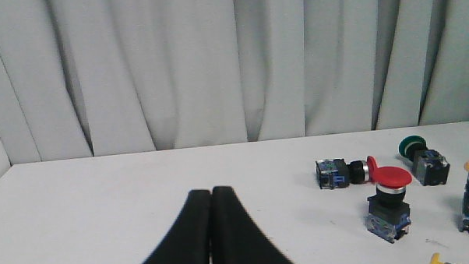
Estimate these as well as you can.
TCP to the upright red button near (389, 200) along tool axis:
241mm.
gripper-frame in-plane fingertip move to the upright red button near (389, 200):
Right: 175mm and down: 134mm.
